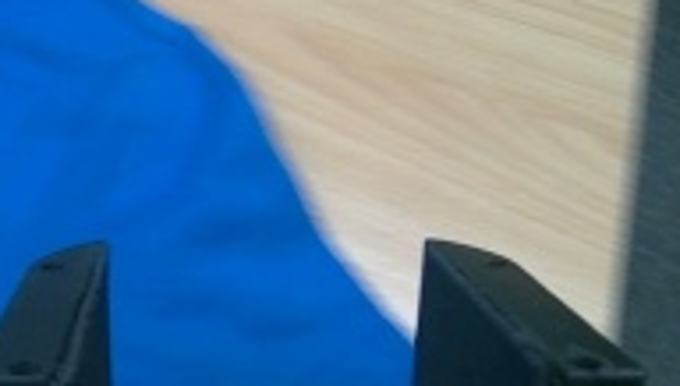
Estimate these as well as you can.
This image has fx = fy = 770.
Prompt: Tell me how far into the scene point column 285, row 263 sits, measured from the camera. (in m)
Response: 0.194

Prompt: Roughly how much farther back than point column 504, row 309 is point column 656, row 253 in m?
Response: 1.017

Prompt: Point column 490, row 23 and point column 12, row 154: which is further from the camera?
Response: point column 490, row 23

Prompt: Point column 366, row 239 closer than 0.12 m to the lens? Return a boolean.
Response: false

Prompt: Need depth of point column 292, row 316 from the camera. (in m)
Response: 0.186

